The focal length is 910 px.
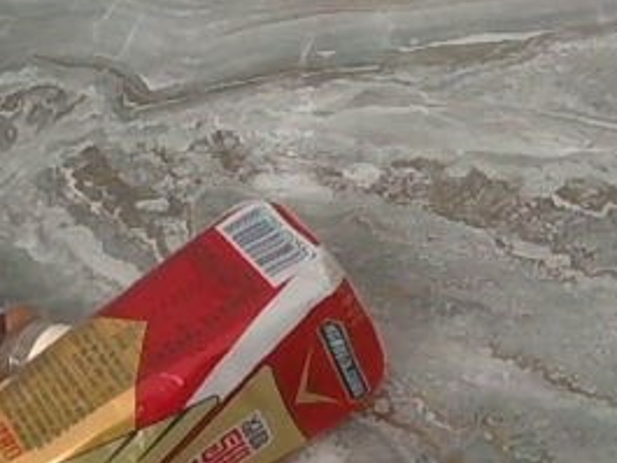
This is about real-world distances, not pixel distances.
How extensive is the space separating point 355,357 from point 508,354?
0.190 feet

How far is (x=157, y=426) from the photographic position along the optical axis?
0.252 m

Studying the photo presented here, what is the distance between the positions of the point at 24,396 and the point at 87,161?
196 mm

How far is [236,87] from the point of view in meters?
0.446

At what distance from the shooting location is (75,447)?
0.247 m

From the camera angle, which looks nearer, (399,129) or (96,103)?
(399,129)

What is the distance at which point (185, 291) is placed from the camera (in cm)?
27.1

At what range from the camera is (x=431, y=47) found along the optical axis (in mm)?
429

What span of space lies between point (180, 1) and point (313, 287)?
0.294m

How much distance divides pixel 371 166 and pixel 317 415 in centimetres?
13.2

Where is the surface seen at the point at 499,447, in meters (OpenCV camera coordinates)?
(0.060, 0.068, 0.282)

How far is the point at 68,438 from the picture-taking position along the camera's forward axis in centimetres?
24.8

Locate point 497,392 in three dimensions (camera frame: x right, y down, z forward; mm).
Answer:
(62, 53, 296)

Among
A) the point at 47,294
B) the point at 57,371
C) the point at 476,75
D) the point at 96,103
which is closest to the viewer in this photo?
the point at 57,371

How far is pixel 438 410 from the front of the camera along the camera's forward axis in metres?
0.297

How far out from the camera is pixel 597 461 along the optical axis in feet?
0.890

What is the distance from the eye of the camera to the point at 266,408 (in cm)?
26.9

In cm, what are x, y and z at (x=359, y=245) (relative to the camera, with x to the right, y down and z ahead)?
(2.0, 0.6, 35.6)

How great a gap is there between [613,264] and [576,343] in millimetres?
36

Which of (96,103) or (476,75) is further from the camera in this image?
(96,103)

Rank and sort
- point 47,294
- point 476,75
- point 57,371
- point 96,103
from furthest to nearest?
1. point 96,103
2. point 476,75
3. point 47,294
4. point 57,371

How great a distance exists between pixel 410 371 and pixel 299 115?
0.501ft
